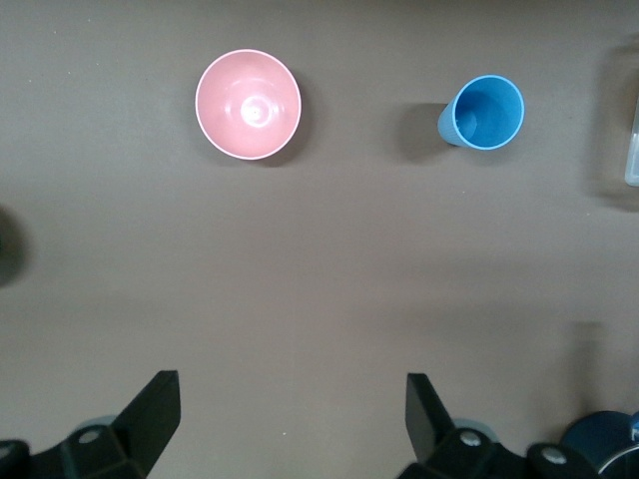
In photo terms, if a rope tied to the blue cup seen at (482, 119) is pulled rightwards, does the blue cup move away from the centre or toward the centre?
away from the centre

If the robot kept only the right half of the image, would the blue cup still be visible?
yes

